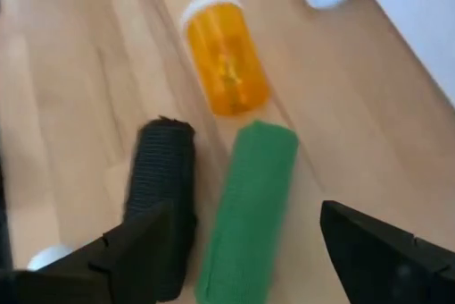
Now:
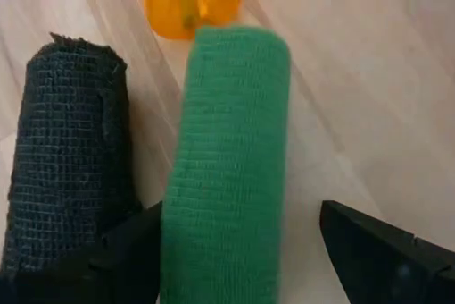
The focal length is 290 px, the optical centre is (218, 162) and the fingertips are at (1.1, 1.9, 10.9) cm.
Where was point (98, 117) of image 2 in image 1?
[181, 164]
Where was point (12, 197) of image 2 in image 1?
[128, 204]
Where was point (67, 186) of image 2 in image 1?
[160, 201]
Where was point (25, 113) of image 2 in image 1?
[140, 158]
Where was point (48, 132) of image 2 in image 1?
[153, 170]
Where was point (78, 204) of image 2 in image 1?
[165, 212]
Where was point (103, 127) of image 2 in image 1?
[183, 169]
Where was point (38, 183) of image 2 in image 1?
[144, 198]
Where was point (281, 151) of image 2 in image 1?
[287, 192]
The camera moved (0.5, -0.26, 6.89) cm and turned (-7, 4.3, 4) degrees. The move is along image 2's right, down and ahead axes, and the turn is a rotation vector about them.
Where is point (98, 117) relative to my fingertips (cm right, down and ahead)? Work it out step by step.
Same point in image 1: (181, 164)
Lens distortion: small
Without the rotation = (181, 164) rotated by (7, -4.3, -4) degrees = (157, 132)
Disparity in x = 157 - 98 = 59 px
Pixels from centre = 157 - 218 = -61 px
Depth = (focal length * move right - pixels from centre * move ahead) / disparity = (290 * 0.5 - (-61) * 6.89) / 59 = (145 - (-420.29)) / 59 = 565.29 / 59 = 9.6 cm
Right of the camera = (x - centre x) * depth / focal length = (98 - 218) * 9.6 / 290 = -4.0 cm
Down from the camera = (y - centre y) * depth / focal length = (117 - 162) * 9.6 / 290 = -1.5 cm
Offset = (right, down, depth) - fingertips = (-4.0, -1.5, 9.6) - (1.1, 1.9, 10.9) = (-5.1, -3.4, -1.3) cm
Between the fingers? no
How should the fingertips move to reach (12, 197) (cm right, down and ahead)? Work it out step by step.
Same point in image 1: (128, 204)
Lens distortion: small
Without the rotation = (128, 204) rotated by (7, -4.3, -4) degrees = (107, 176)
Disparity in x = 107 - 12 = 95 px
Pixels from centre = 107 - 218 = -111 px
Depth = (focal length * move right - pixels from centre * move ahead) / disparity = (290 * 0.5 - (-111) * 6.89) / 95 = (145 - (-764.79)) / 95 = 909.79 / 95 = 9.6 cm
Right of the camera = (x - centre x) * depth / focal length = (12 - 218) * 9.6 / 290 = -6.8 cm
Down from the camera = (y - centre y) * depth / focal length = (197 - 162) * 9.6 / 290 = 1.2 cm
Offset = (right, down, depth) - fingertips = (-6.8, 1.2, 9.6) - (1.1, 1.9, 10.9) = (-7.9, -0.7, -1.3) cm
Between the fingers? no
